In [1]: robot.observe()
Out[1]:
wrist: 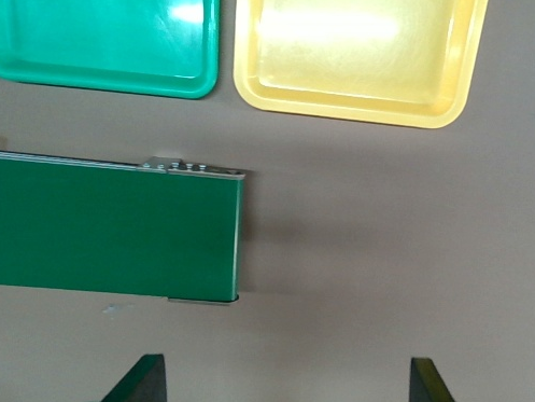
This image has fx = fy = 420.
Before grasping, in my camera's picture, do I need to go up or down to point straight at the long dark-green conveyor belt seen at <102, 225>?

Up.

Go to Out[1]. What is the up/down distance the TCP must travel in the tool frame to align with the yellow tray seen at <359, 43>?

Up by 21.9cm.

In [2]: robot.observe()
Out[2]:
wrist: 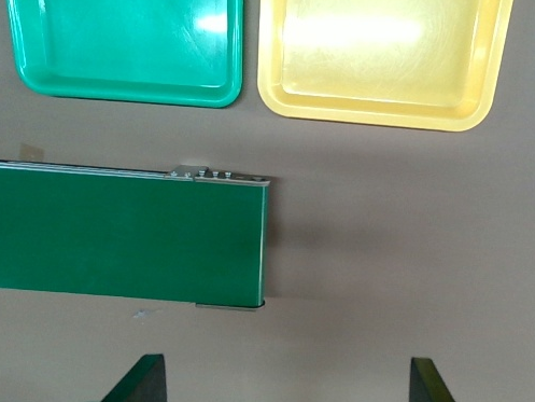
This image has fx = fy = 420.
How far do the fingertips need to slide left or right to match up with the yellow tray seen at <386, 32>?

Right by 9.0cm.

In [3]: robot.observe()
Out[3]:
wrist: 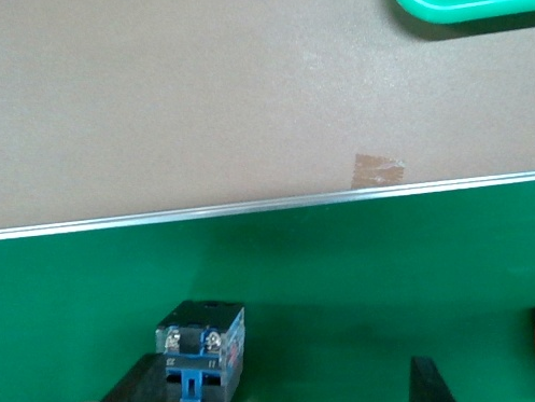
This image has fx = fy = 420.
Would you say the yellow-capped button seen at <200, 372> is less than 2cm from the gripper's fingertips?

No.

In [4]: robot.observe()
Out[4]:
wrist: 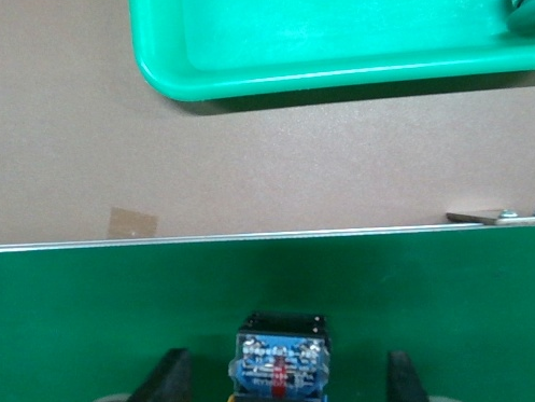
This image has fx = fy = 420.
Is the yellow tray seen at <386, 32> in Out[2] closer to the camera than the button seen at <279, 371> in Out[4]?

No.

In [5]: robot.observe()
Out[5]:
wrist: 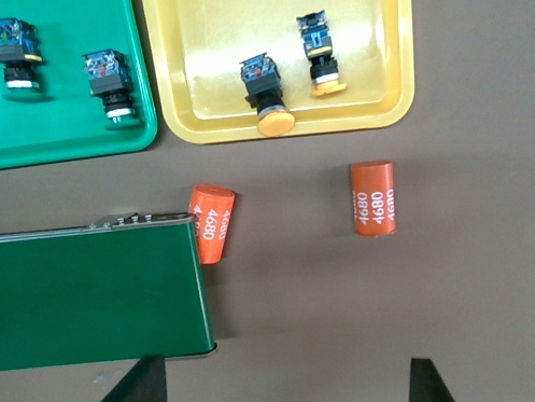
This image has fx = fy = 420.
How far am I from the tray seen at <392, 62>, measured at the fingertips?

36.6cm.

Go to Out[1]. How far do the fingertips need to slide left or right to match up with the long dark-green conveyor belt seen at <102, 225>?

Left by 22.7cm.

